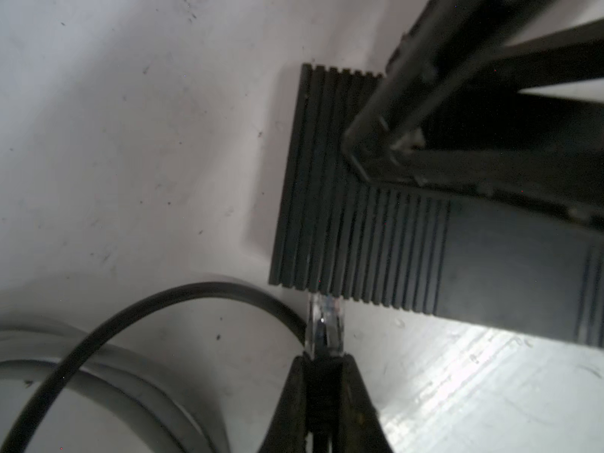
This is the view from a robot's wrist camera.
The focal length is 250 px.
Operator: From the camera, how far is the surface at 407,224 (inches)? Digits only.
Robot: 2.9
Operator: How far apart, point to point, are the surface at 348,256 and the surface at 407,224 (inches)? Digits only.
Robot: 0.8
Operator: Need the closer of the surface at 116,153 and the surface at 540,77 to the camera.
Robot: surface at 540,77
Operator: What is the distance between the camera and the surface at 348,256 (inches)? Digits only.
Robot: 3.0
